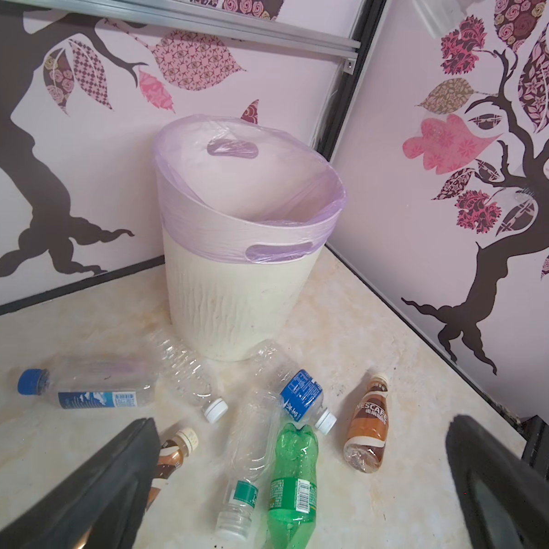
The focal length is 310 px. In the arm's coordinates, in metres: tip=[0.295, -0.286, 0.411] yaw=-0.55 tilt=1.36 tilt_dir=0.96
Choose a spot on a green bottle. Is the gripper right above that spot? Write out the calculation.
Green bottle: pixel (293, 485)
Going straight down, the gripper lands: below the image
Offset right in the image ≈ 0.090 m
Offset up in the image ≈ 0.091 m
Image right, in the arm's axes = (cos(yaw), sin(yaw)) = (cos(-0.55), sin(-0.55)) = (0.853, -0.523)
Image up, in the arm's axes = (-sin(yaw), cos(yaw)) = (0.523, 0.853)
Move = offset right × image right + offset up × image up = 0.090 × (0.853, -0.523) + 0.091 × (0.523, 0.853) = (0.124, 0.031) m
Goal = tip + move = (0.295, -0.286) + (0.124, 0.031) = (0.419, -0.255) m
Length of the move = √(0.124² + 0.031²) = 0.128 m
Lined up (within 0.02 m)? 0.128 ≥ 0.02, so no
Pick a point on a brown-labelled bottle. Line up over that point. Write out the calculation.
Brown-labelled bottle: pixel (369, 424)
Going straight down, the gripper lands: below the image
Offset right in the image ≈ 0.211 m
Offset up in the image ≈ 0.176 m
Image right, in the arm's axes = (cos(yaw), sin(yaw)) = (cos(-0.55), sin(-0.55)) = (0.853, -0.523)
Image up, in the arm's axes = (-sin(yaw), cos(yaw)) = (0.523, 0.853)
Move = offset right × image right + offset up × image up = 0.211 × (0.853, -0.523) + 0.176 × (0.523, 0.853) = (0.272, 0.040) m
Goal = tip + move = (0.295, -0.286) + (0.272, 0.040) = (0.567, -0.246) m
Length of the move = √(0.272² + 0.040²) = 0.275 m
Already lined up (within 0.02 m)? 0.275 ≥ 0.02, so no
